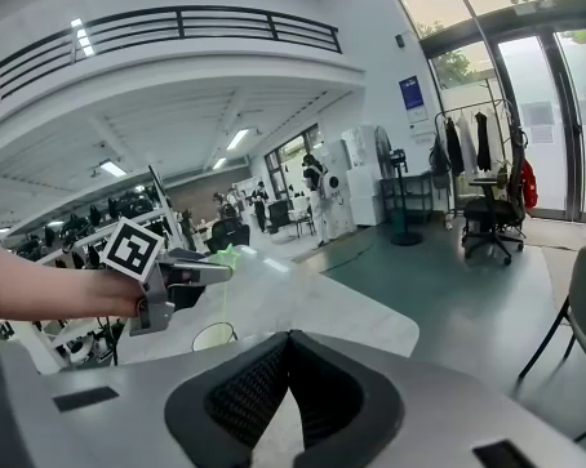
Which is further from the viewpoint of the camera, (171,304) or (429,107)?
(429,107)

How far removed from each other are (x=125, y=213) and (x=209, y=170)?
11.729 feet

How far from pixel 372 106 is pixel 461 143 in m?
1.53

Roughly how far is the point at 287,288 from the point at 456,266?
1.76m

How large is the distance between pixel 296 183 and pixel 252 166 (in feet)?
4.30

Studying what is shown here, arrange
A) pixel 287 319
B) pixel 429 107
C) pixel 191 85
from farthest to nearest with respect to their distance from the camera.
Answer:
pixel 429 107
pixel 191 85
pixel 287 319

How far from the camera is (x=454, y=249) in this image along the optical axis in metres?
1.71

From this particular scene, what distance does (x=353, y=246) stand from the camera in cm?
257.6

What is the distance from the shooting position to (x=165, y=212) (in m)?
1.66

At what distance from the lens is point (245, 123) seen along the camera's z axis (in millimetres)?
3771

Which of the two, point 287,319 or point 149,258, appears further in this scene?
point 287,319

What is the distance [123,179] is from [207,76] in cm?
133.4

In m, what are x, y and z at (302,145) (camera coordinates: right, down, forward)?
(0.247, -2.242, 4.660)

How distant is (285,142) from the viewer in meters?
4.87

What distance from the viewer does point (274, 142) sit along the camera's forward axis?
503.3cm

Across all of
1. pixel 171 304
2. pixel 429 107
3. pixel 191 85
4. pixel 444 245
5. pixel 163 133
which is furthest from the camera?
pixel 163 133

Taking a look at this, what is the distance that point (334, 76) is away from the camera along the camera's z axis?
2389mm

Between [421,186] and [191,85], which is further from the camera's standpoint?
[421,186]

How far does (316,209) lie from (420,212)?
1.60 meters

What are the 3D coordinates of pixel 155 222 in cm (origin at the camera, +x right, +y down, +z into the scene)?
(-168.9, -14.9, 210.0)

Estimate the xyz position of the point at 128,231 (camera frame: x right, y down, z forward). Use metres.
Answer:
(-0.208, -0.004, 0.203)

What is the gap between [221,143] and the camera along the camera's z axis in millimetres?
4074

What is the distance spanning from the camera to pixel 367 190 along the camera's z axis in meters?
3.01
